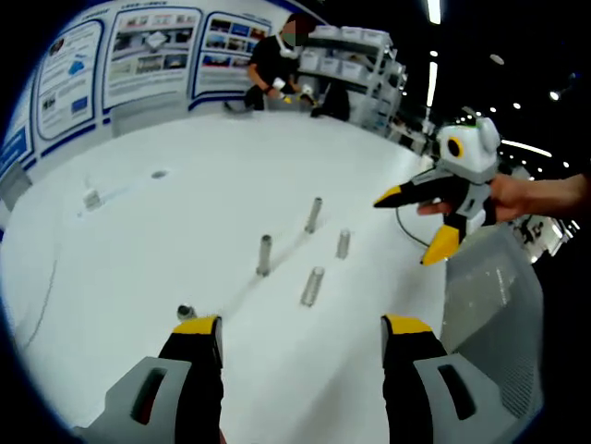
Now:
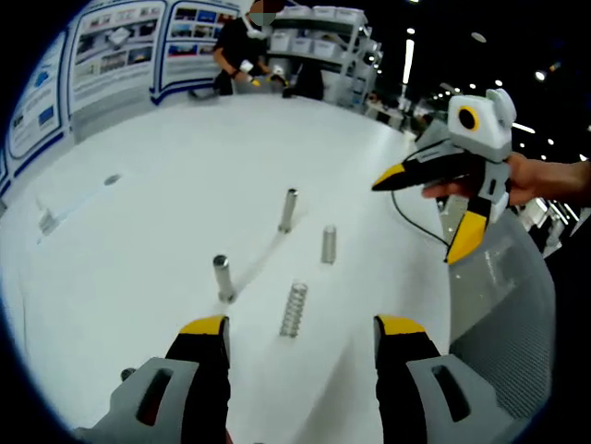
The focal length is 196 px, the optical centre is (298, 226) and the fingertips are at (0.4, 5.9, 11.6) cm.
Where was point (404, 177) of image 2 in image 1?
[401, 197]
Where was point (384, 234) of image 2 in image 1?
[387, 242]
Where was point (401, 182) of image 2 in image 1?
[397, 201]
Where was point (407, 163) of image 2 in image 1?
[404, 185]
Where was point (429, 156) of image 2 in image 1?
[423, 180]
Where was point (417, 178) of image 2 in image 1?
[412, 198]
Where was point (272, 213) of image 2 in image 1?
[300, 215]
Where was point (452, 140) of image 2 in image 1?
[443, 165]
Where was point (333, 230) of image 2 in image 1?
[347, 234]
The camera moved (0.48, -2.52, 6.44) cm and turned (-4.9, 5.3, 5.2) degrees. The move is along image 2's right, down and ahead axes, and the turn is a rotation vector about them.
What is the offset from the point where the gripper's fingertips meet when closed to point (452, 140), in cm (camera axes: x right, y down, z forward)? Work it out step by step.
Match in image 1: (443, 165)
Lens distortion: too large to triangulate
Depth ~ 16.3 cm
Right of the camera ~ 18.2 cm
Down from the camera ~ -10.2 cm
From the fingertips = (right, down, depth) - fingertips = (18.2, -10.2, 16.3) - (0.4, 5.9, 11.6) = (17.8, -16.1, 4.7) cm
If I closed now, would that point be between the fingertips? no
